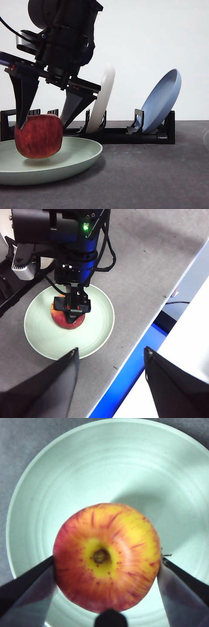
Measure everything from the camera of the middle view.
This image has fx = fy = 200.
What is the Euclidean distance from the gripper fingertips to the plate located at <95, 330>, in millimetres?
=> Approximately 330 millimetres.
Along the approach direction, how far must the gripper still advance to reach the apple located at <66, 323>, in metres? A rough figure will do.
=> Approximately 0.27 metres.
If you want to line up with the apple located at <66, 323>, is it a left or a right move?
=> Left.
